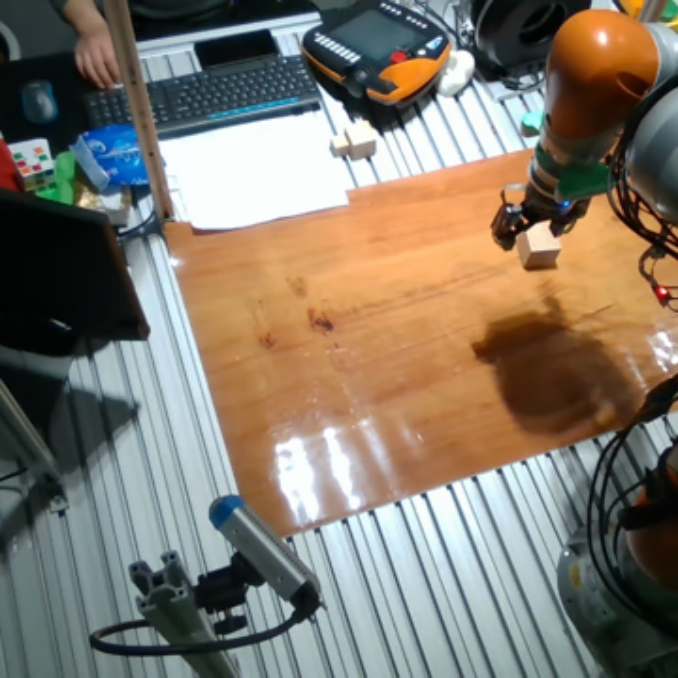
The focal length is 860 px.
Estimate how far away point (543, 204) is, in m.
1.206
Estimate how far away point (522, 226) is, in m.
1.265
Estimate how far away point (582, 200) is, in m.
1.271
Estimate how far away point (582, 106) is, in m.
0.988
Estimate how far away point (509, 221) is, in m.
1.240
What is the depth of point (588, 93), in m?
0.968
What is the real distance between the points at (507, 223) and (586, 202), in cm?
12.8
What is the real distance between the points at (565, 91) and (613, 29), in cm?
8.4
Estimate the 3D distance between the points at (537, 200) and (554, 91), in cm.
21.6
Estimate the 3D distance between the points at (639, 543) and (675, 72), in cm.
54.7
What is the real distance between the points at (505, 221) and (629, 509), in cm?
45.9
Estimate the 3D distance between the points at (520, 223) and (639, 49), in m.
0.360
